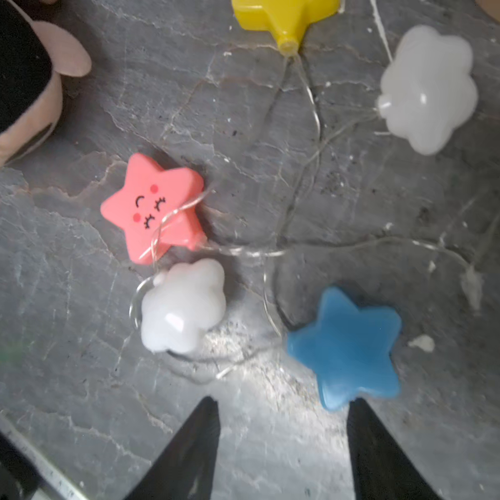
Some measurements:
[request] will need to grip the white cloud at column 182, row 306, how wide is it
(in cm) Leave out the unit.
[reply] 4.4
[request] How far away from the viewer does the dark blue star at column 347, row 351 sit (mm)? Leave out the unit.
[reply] 139
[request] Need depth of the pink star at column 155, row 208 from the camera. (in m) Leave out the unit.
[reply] 0.152
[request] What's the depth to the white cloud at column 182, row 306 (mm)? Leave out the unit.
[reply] 141
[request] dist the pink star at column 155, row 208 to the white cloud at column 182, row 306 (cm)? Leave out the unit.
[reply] 5.2
